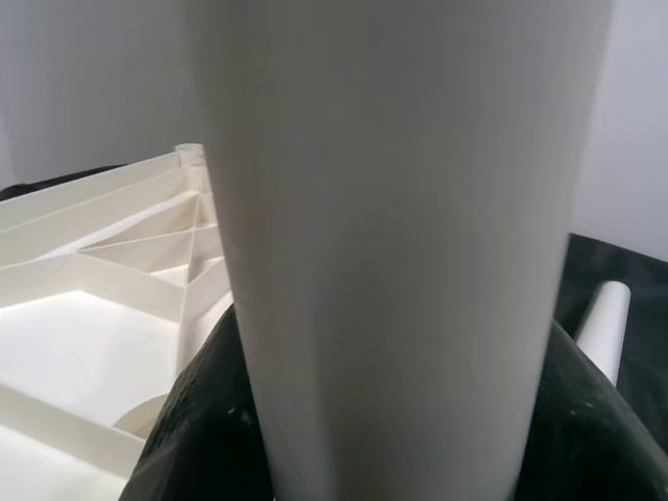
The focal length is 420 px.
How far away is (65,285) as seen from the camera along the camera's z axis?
1.014 feet

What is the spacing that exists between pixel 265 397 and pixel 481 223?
0.037 meters

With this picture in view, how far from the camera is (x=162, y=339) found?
0.914 ft

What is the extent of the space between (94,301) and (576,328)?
1.216 feet

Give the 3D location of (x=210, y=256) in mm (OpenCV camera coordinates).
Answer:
(-103, 9, 355)

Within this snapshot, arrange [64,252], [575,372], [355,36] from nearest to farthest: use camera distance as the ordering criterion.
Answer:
[355,36]
[575,372]
[64,252]

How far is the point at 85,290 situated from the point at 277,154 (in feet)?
1.049

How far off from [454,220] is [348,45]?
0.88 inches

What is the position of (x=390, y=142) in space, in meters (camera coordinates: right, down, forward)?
(0.006, -0.011, 0.046)

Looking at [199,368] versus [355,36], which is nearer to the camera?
[355,36]

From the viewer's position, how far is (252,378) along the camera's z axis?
6.2cm

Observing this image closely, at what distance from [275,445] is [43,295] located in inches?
12.44

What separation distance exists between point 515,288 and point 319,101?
0.034m

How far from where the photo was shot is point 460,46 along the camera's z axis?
0.042m

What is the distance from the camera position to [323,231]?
1.99 inches

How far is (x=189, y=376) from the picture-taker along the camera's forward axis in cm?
6.6

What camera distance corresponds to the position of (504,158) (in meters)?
0.047

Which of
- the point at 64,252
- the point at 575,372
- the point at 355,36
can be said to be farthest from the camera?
the point at 64,252

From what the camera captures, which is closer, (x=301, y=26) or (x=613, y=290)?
(x=301, y=26)

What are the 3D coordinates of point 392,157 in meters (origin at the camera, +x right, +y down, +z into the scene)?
(0.006, -0.010, 0.046)

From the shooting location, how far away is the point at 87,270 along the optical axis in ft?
1.007

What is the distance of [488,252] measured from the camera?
0.051 m
